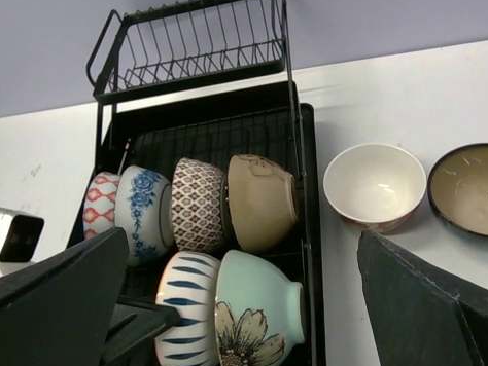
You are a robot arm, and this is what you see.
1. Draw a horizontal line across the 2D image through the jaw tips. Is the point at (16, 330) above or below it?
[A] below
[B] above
A
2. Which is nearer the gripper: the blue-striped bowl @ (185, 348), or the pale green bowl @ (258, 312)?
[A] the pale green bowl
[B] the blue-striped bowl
A
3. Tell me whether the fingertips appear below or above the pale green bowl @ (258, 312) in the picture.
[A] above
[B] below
A
